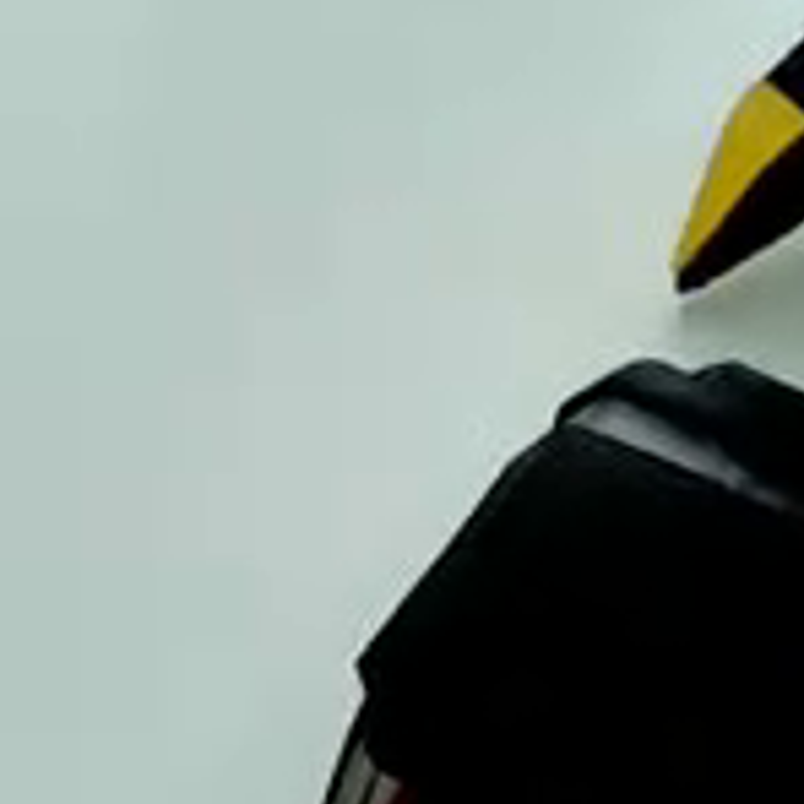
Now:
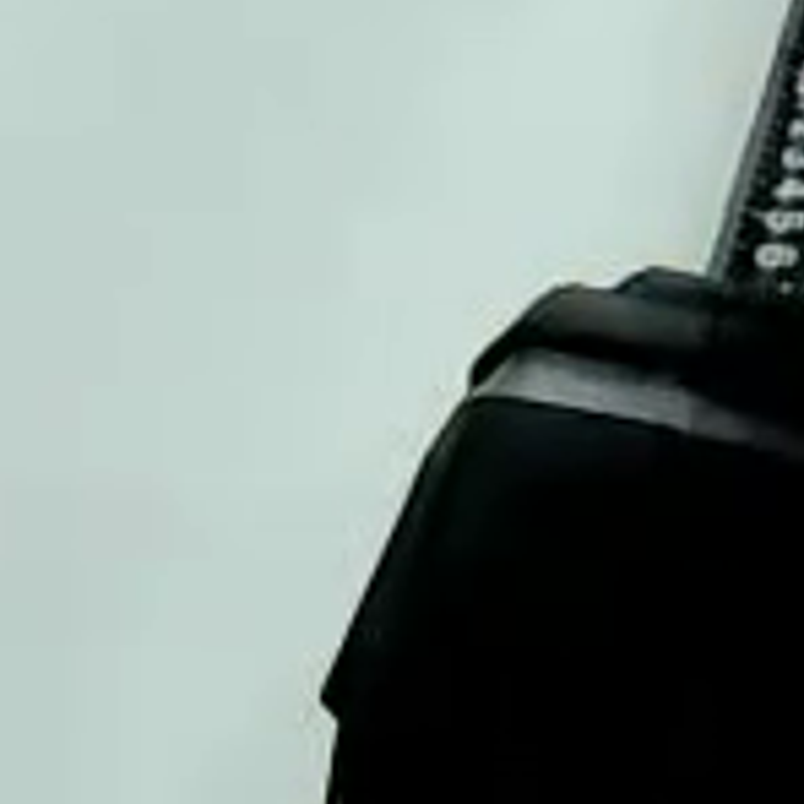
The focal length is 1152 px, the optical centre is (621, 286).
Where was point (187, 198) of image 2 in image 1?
[267, 238]
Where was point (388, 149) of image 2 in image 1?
[461, 228]
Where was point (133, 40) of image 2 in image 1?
[238, 87]
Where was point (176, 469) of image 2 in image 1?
[215, 477]
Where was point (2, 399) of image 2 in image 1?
[63, 384]
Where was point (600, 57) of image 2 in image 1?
[672, 177]
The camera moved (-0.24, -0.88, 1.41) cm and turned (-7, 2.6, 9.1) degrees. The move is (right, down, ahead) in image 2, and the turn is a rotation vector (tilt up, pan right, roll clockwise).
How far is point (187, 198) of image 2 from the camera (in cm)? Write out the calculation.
Match in image 1: (267, 238)
Lens distortion: too large to triangulate
Depth ≈ 24.0 cm
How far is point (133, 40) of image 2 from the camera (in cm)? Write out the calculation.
Match in image 1: (238, 87)
Lens distortion: too large to triangulate
Depth ≈ 28.5 cm
